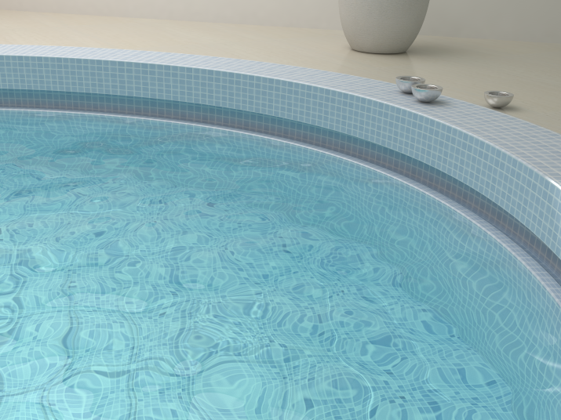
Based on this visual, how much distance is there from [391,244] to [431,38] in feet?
11.7

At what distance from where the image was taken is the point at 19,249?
7.85 ft

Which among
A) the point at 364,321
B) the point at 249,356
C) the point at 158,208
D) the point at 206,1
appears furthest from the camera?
the point at 206,1

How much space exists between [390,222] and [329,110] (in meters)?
0.91

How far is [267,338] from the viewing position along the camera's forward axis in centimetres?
195

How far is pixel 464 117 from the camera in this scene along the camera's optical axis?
296 centimetres

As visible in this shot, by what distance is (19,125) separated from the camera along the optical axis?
3.83m

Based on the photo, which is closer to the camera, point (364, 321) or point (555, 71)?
point (364, 321)

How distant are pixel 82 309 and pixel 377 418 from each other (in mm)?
926

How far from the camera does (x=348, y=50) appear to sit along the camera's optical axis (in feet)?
16.4

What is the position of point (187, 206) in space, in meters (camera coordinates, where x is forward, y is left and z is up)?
(2.82, 0.38, 0.01)

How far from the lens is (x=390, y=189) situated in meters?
3.10

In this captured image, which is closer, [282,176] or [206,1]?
[282,176]

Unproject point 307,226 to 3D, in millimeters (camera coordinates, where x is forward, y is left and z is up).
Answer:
(2679, -102, -65)

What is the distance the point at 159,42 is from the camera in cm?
506

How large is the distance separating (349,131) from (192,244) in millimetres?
1226

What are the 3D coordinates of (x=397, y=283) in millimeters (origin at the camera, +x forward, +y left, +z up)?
(2283, -379, -238)

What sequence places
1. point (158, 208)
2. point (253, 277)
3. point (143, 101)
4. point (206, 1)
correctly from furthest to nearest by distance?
point (206, 1)
point (143, 101)
point (158, 208)
point (253, 277)

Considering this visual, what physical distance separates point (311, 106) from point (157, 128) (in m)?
0.92

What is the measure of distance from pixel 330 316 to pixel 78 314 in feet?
2.44

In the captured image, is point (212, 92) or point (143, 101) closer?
point (212, 92)

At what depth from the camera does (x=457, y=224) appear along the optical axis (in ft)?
9.06

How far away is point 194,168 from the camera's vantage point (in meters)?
3.26
